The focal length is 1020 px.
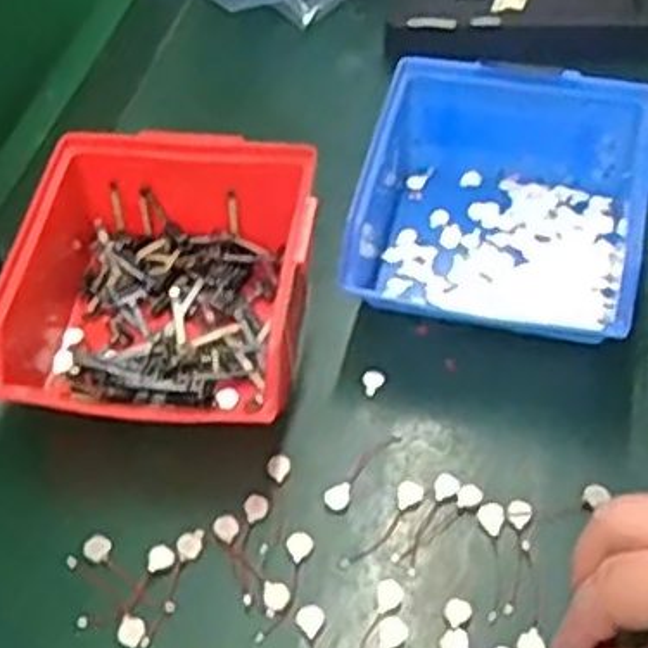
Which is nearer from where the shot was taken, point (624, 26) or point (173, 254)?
point (173, 254)

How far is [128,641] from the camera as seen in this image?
0.376 metres

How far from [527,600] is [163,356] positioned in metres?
0.184

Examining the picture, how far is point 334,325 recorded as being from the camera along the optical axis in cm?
46.9

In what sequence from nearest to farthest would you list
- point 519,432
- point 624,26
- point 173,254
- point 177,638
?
1. point 177,638
2. point 519,432
3. point 173,254
4. point 624,26

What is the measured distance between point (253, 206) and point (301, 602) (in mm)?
187

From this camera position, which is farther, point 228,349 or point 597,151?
point 597,151

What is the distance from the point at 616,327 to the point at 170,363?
18.9 cm

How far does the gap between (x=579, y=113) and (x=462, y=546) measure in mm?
219

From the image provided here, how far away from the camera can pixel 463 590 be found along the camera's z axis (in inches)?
15.25

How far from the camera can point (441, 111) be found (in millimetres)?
514

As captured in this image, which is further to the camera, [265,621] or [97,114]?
[97,114]

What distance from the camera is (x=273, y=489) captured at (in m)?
0.416

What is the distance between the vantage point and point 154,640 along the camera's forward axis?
377mm

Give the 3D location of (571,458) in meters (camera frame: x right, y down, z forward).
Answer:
(0.101, 0.055, 0.426)

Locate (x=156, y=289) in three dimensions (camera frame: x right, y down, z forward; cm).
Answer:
(-7.8, -1.6, 47.4)

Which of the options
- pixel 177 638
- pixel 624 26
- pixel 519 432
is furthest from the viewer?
pixel 624 26

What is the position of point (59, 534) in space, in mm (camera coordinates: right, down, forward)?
(-106, 85, 407)

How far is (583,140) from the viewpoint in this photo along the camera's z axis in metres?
0.502

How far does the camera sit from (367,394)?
1.471 feet

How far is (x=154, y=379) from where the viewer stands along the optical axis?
1.454ft

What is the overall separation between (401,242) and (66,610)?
0.233m

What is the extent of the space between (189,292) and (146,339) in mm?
31
